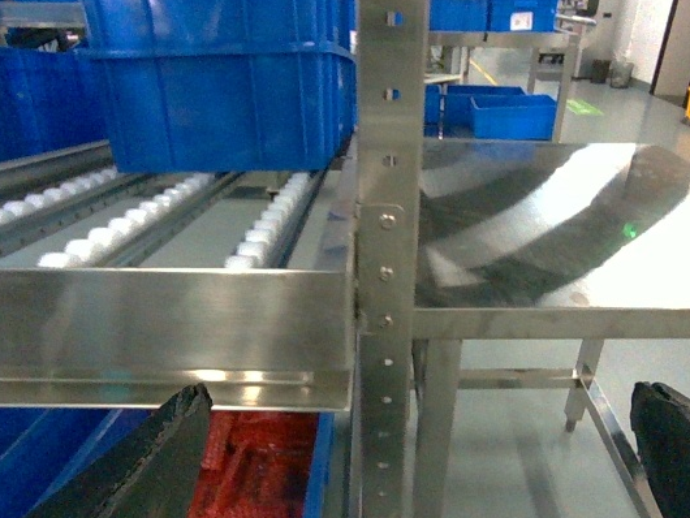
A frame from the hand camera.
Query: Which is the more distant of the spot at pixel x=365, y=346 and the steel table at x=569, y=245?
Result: The steel table at x=569, y=245
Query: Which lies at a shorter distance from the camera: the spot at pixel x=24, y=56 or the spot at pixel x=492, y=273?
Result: The spot at pixel x=492, y=273
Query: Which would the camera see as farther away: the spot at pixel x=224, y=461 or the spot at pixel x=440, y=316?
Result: The spot at pixel x=224, y=461
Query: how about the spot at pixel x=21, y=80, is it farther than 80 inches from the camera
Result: No
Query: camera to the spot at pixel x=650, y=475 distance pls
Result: 3.4 inches
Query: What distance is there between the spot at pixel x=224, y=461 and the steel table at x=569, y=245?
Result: 24.3 inches
